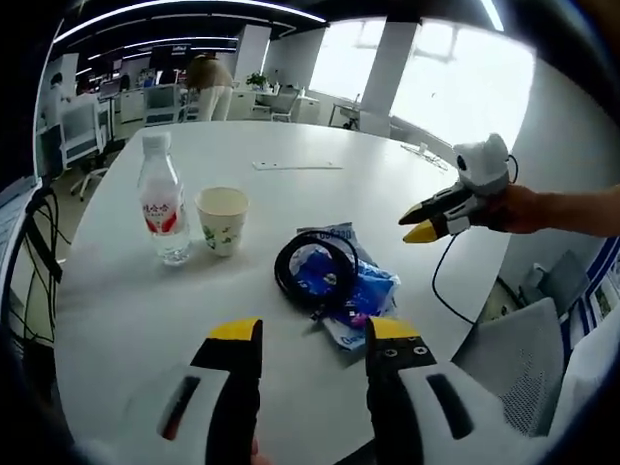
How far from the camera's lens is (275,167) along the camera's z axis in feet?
1.795

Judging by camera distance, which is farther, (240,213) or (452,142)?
(452,142)

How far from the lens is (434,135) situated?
7.105ft

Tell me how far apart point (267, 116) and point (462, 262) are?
309.5cm

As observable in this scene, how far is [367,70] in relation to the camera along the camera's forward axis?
270.6 centimetres

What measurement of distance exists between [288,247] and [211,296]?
117 mm

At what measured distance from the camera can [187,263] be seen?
257 mm

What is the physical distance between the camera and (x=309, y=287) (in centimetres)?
26.5

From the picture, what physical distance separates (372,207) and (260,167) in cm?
30.7

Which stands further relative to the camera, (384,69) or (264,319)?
(384,69)

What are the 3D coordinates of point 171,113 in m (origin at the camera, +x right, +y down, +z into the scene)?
(-1.607, -1.354, 1.747)

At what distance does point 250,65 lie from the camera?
4.017 m

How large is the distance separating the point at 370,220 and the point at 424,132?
2585mm

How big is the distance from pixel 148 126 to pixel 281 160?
2325 millimetres

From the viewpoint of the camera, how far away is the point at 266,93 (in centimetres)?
266.9

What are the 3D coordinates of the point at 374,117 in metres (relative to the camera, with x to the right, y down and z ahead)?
(0.544, -0.975, 1.539)

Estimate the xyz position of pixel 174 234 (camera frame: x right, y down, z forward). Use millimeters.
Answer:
(-164, 3, 217)

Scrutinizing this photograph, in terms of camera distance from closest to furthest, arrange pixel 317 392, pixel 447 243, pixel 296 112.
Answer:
pixel 317 392 < pixel 447 243 < pixel 296 112

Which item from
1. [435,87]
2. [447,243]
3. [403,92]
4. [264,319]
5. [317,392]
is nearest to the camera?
[317,392]

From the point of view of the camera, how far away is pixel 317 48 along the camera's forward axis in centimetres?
335.8

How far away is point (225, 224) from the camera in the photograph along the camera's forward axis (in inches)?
9.57

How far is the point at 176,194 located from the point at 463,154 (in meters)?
0.352

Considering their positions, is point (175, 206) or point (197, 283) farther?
point (197, 283)
